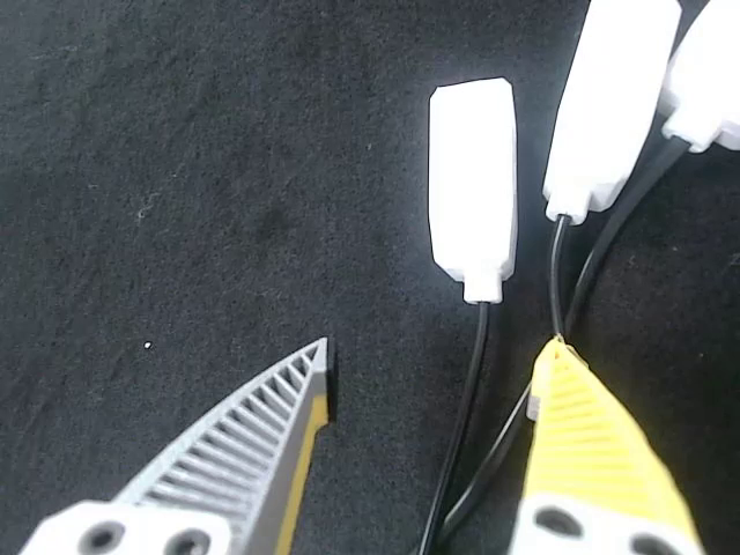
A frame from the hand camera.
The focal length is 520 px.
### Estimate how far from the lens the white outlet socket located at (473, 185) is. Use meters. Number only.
0.131

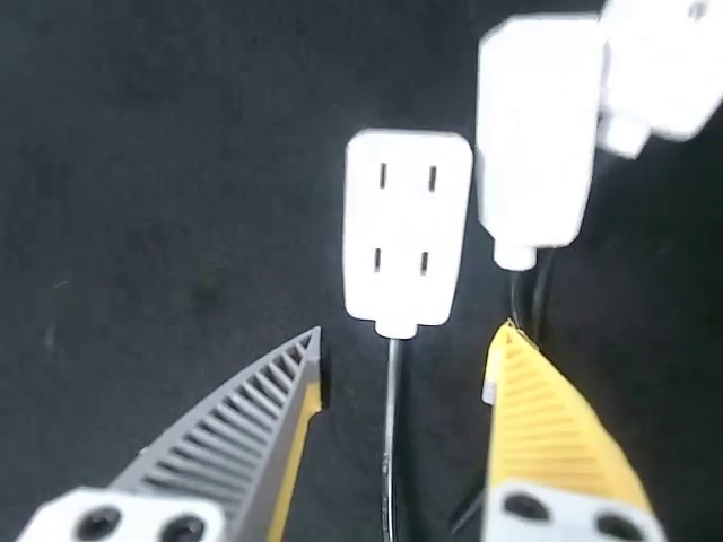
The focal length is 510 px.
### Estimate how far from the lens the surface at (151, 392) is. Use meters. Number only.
0.177

